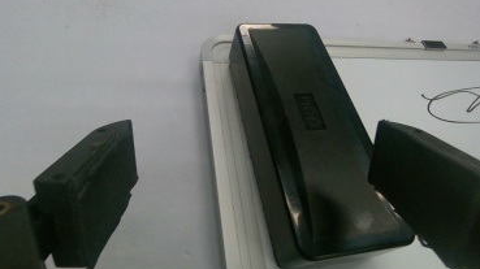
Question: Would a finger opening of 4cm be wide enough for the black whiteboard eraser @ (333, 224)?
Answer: No

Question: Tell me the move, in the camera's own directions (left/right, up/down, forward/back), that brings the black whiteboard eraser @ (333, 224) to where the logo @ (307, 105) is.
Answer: Left 0.2cm, up 4.8cm, forward 2.7cm

